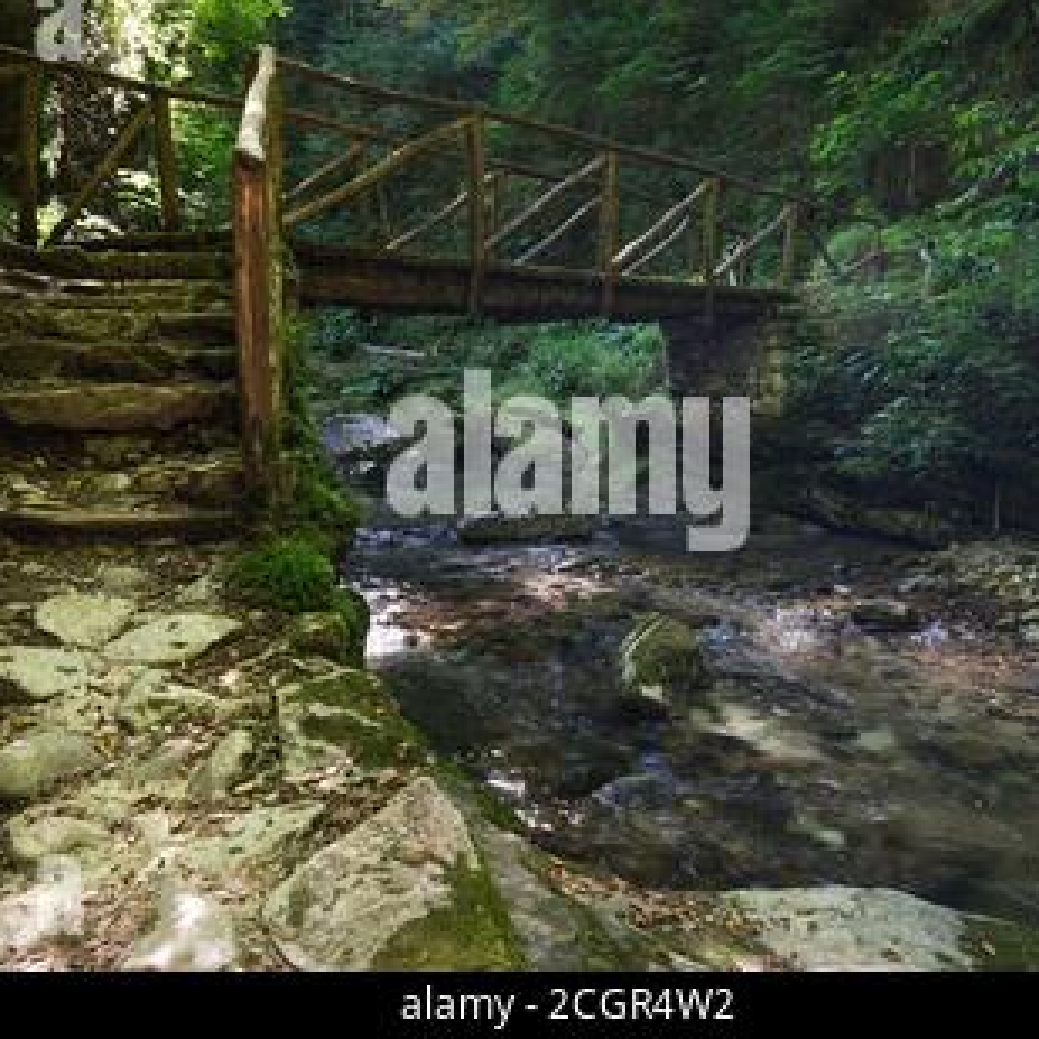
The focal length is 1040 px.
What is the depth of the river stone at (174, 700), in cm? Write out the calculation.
Opposite edges: (114, 716), (219, 698)
Physical size ≈ 30.1 cm
Size in the image = sqrt((219 - 114)^2 + (716 - 698)^2) = 107 px
Distance from the camera = focal length * physical size / size in the image = 1040 * 30.1 / 107 = 292.6 cm
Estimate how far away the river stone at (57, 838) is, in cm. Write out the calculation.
Opposite edges: (8, 849), (108, 829)
Physical size ≈ 24.1 cm
Size in the image = sqrt((108 - 8)^2 + (849 - 829)^2) = 102 px
Distance from the camera = focal length * physical size / size in the image = 1040 * 24.1 / 102 = 245.7 cm
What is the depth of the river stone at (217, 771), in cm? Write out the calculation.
Opposite edges: (253, 733), (193, 800)
Physical size ≈ 23.4 cm
Size in the image = sqrt((253 - 193)^2 + (800 - 733)^2) = 90 px
Distance from the camera = focal length * physical size / size in the image = 1040 * 23.4 / 90 = 270.4 cm
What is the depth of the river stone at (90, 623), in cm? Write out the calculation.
Opposite edges: (32, 615), (129, 622)
Physical size ≈ 31.4 cm
Size in the image = sqrt((129 - 32)^2 + (622 - 615)^2) = 97 px
Distance from the camera = focal length * physical size / size in the image = 1040 * 31.4 / 97 = 336.7 cm
